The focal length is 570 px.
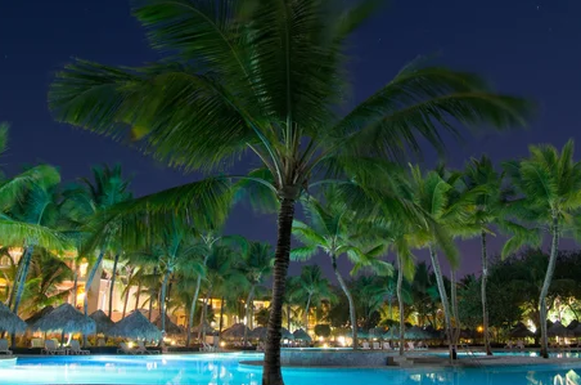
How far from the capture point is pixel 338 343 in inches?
2047

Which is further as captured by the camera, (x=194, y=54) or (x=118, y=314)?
(x=118, y=314)

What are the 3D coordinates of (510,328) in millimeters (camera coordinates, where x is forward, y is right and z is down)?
(38678, 15321, 9474)

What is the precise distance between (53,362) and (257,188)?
48.3 feet

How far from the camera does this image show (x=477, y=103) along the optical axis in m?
7.21

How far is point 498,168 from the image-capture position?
2489 centimetres

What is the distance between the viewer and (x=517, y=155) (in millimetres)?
23833

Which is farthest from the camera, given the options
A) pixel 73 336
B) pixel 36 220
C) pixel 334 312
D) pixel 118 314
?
pixel 334 312

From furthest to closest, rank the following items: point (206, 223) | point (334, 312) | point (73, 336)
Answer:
point (334, 312), point (73, 336), point (206, 223)

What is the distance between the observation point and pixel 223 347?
134 feet

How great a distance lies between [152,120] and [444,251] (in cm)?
463

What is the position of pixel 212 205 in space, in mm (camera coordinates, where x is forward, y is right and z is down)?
(8898, -1201, 197)

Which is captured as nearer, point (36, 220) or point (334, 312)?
point (36, 220)

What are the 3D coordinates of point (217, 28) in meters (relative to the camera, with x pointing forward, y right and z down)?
(7.35, -0.93, -2.11)

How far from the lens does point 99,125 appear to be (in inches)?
313

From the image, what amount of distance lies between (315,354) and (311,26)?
14.5 metres

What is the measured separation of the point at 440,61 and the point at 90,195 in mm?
23016

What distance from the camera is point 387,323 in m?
50.4

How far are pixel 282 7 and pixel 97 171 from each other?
22.7m

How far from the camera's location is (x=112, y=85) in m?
7.58

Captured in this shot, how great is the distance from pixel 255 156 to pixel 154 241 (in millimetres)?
2790

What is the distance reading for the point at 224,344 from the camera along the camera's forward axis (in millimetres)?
44256

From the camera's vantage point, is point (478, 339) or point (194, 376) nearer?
point (194, 376)
